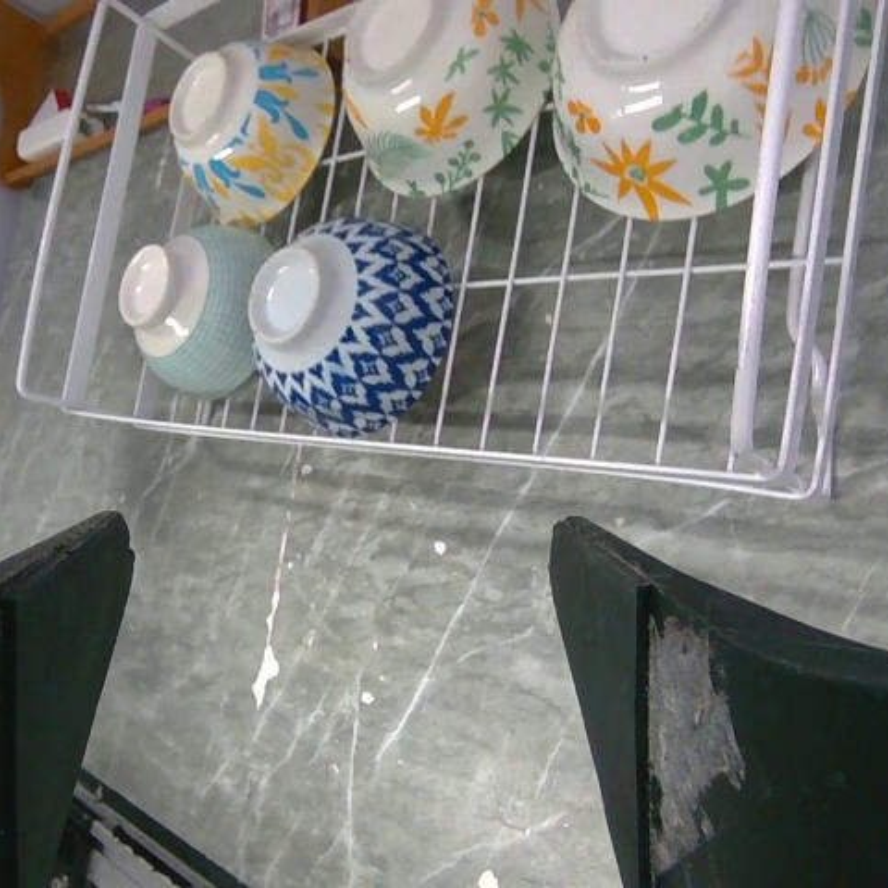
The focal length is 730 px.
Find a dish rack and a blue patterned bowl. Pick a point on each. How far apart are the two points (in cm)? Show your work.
Dish rack: pixel (572, 443), depth ≈ 35.1 cm
Blue patterned bowl: pixel (350, 304), depth ≈ 33.3 cm
Offset across the image ≈ 12.4 cm
Depth offset = 35.1 - 33.3 = 1.8 cm
Distance = √(offset across the image² + depth offset²) = √(12.4² + 1.8²) = 12.5 cm
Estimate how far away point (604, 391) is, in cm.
34.3
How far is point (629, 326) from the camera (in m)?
0.342
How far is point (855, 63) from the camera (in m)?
0.254
